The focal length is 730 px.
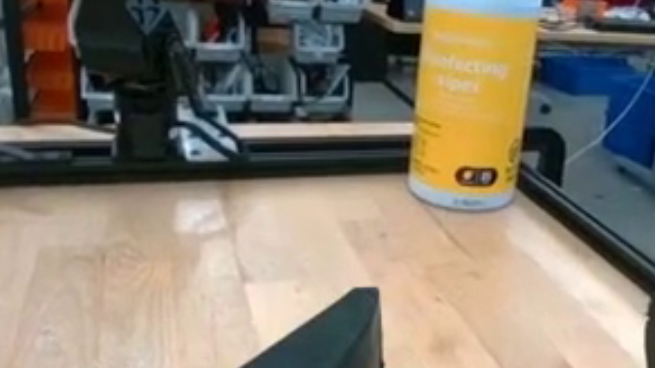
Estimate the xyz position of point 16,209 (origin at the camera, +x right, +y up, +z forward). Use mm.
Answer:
(-253, -22, 644)

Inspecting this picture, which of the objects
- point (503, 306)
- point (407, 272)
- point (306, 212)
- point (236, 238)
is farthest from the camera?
point (306, 212)

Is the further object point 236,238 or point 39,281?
point 236,238

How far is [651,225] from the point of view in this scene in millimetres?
2788

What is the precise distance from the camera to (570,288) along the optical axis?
0.55 m

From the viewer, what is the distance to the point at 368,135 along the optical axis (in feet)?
2.70

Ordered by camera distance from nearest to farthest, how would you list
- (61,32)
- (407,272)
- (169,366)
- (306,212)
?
(169,366)
(407,272)
(306,212)
(61,32)

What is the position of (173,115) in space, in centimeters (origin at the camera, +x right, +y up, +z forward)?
(-14.3, 6.5, 72.3)

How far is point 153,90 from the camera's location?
70.6 centimetres

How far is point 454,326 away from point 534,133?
37.8cm

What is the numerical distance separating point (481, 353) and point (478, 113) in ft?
0.85

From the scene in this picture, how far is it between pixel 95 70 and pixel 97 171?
3.61 inches

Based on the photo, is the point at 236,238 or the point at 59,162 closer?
the point at 236,238

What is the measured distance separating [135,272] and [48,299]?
0.06m

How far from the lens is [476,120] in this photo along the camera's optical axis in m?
0.65

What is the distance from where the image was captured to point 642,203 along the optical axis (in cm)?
301.4

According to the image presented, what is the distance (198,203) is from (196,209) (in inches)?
0.67

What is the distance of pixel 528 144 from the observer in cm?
80.1

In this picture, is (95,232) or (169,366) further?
(95,232)

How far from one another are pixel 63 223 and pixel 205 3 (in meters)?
1.73

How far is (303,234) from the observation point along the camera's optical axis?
2.043 feet

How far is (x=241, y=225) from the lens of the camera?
633 millimetres

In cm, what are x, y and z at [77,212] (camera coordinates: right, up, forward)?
(-20.6, -2.4, 64.4)
